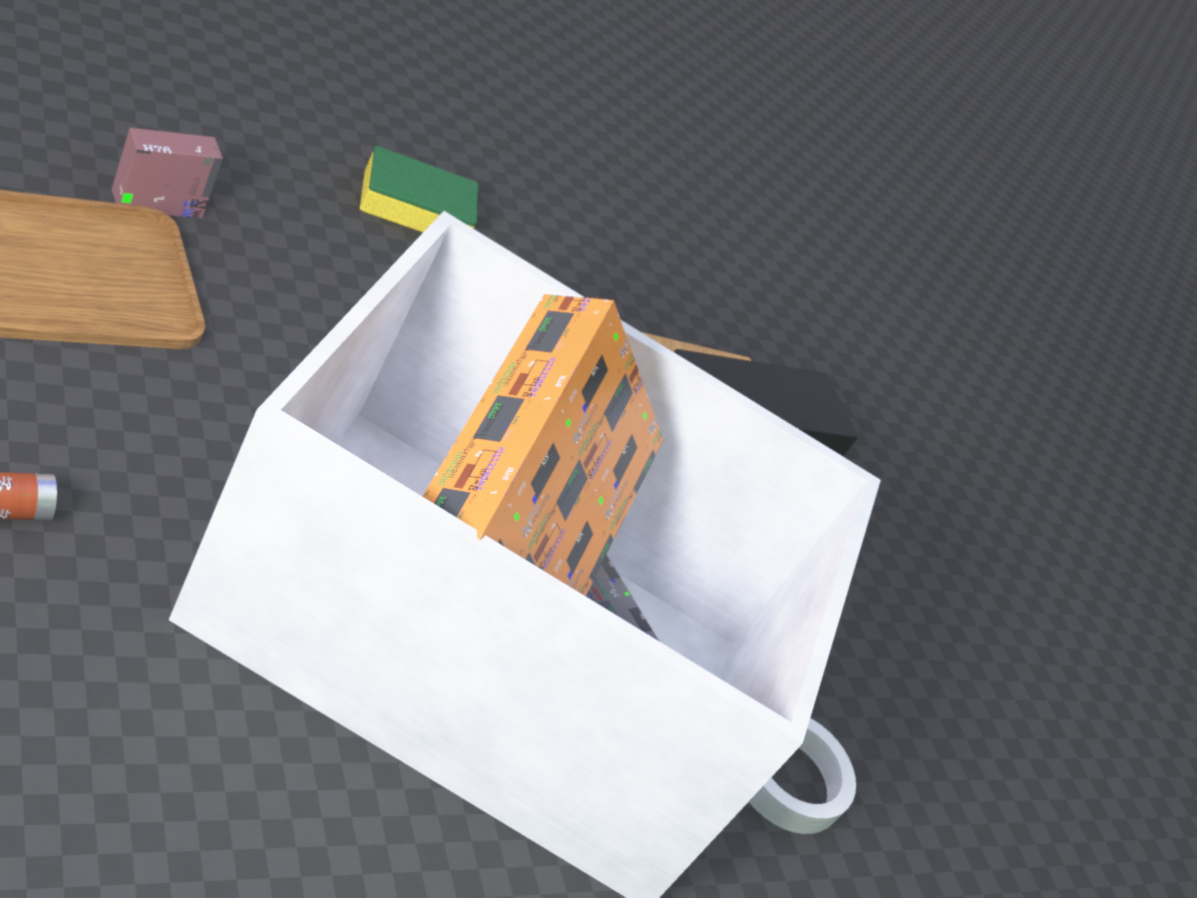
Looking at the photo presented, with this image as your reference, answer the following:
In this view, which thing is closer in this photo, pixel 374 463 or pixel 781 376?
pixel 374 463

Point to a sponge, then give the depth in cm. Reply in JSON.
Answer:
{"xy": [415, 192], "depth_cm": 152.4}

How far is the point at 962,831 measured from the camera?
1291 millimetres

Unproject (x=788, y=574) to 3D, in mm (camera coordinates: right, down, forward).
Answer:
(157, 103, 1261)

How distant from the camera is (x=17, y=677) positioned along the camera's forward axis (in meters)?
1.00

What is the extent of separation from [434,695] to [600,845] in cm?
16.1

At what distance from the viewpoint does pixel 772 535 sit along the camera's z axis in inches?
48.99

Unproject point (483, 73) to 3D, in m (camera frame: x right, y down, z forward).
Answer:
(-0.137, -0.445, 1.812)

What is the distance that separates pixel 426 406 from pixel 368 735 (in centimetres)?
31.1

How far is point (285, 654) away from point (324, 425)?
190 mm

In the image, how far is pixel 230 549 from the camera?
1027 millimetres

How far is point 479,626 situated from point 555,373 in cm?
18.0

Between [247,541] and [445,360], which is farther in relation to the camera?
[445,360]

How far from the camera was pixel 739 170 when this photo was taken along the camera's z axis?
192.7cm

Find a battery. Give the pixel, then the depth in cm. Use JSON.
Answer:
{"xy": [27, 496], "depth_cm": 107.0}

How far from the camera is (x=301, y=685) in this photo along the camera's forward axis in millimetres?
1081

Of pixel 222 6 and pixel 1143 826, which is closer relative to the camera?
pixel 1143 826

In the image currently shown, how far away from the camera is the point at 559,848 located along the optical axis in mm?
1090

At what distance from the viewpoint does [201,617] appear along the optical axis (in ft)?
3.52
